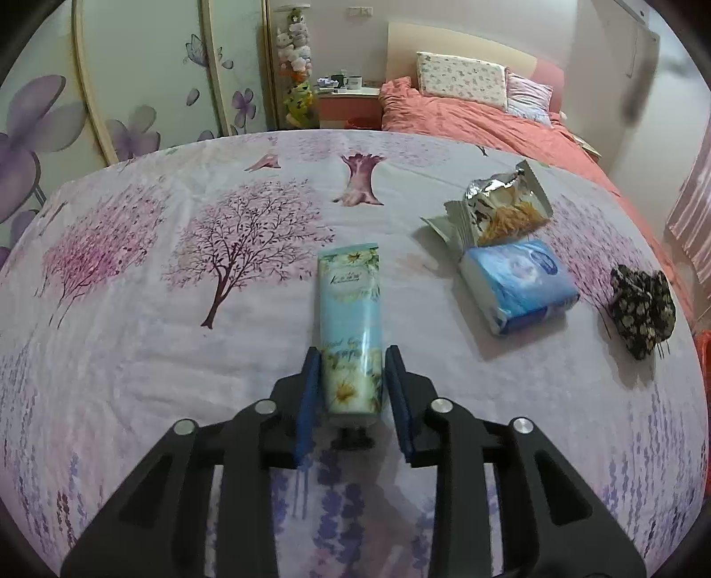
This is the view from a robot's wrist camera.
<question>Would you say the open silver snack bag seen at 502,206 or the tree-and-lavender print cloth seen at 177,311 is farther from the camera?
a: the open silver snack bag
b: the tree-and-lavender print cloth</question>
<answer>a: the open silver snack bag</answer>
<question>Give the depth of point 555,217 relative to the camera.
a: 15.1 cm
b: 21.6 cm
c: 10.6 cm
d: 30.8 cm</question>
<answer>b: 21.6 cm</answer>
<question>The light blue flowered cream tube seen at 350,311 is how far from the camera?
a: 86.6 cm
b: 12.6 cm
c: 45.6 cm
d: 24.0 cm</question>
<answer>b: 12.6 cm</answer>
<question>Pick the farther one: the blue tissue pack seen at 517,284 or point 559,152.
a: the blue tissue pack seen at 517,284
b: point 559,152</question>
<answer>b: point 559,152</answer>
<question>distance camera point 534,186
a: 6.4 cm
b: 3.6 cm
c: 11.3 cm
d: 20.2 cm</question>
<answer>d: 20.2 cm</answer>
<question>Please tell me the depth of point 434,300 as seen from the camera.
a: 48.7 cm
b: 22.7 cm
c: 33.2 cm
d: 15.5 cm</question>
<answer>d: 15.5 cm</answer>
